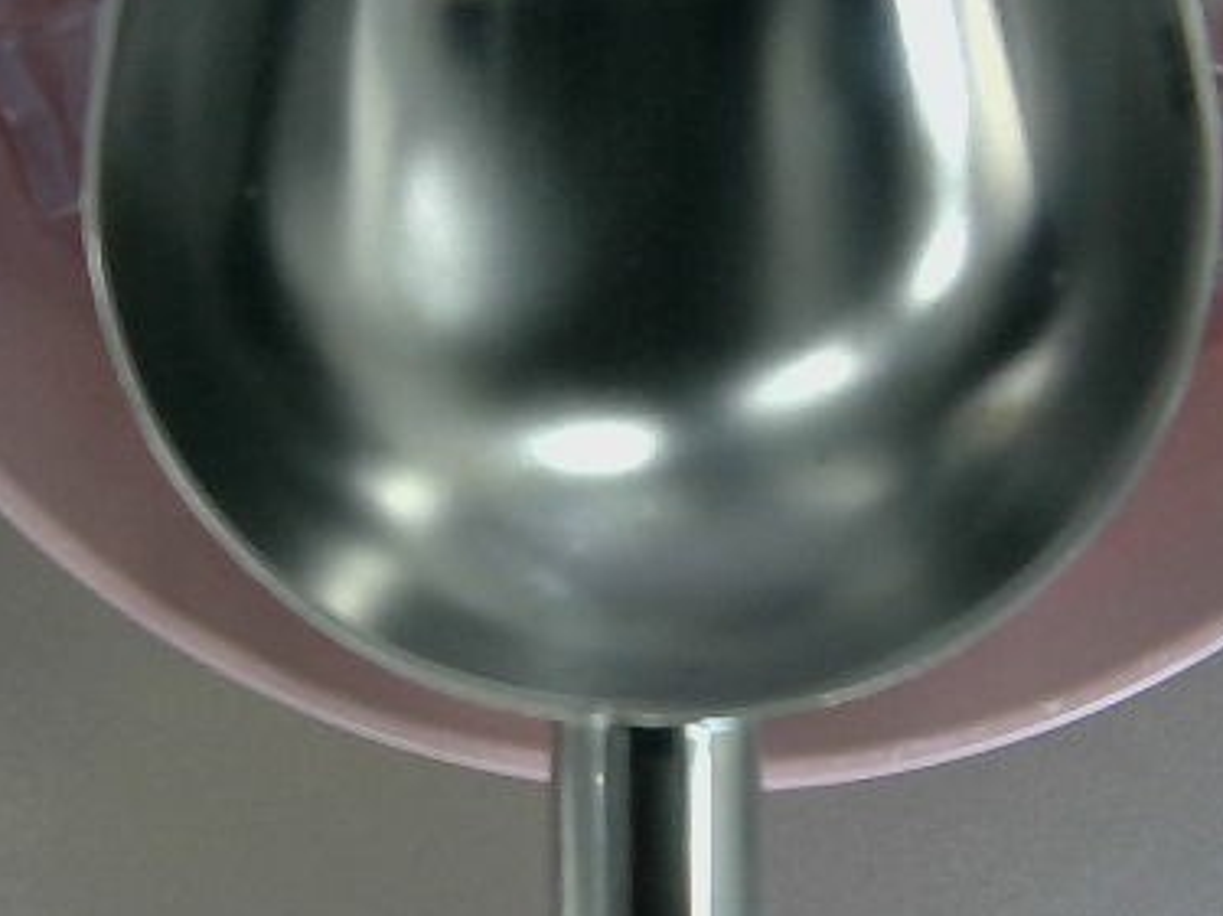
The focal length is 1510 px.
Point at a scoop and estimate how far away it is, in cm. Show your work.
Location: (653, 311)
Edge pixels: (138, 407), (1172, 407)
Size in the image = 1172 - 138 = 1034 px
Real size ≈ 8.7 cm
Distance = focal length · real size / size in the image = 1510 · 8.7 / 1034 = 12.7 cm
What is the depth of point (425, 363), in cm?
13.8
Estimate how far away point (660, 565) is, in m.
0.130
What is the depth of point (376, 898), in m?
0.279
